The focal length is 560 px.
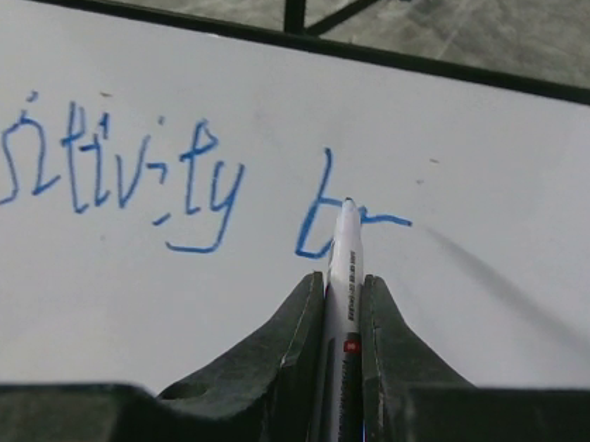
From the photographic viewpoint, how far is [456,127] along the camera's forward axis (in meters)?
0.21

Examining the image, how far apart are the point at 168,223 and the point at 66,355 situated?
0.346ft

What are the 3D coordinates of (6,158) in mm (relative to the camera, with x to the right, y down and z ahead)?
(-146, -32, 301)

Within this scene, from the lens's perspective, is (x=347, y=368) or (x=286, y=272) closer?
(x=347, y=368)

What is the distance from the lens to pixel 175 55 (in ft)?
0.82

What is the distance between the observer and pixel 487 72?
0.20 meters

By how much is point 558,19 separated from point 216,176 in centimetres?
31.2

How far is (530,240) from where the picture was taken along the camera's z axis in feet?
0.70

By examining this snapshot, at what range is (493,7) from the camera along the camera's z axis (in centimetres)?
43.1

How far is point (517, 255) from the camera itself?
0.22 m

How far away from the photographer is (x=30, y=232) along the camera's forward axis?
0.31 metres

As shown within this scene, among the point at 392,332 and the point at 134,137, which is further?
the point at 134,137

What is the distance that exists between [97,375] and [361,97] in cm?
20.8

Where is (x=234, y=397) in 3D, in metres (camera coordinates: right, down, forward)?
(-0.008, 0.024, 0.076)

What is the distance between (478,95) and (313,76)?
6.7cm

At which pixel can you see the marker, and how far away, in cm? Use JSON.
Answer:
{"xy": [347, 237], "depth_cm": 16.0}

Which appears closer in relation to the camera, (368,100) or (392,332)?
(392,332)

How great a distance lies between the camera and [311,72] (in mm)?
230
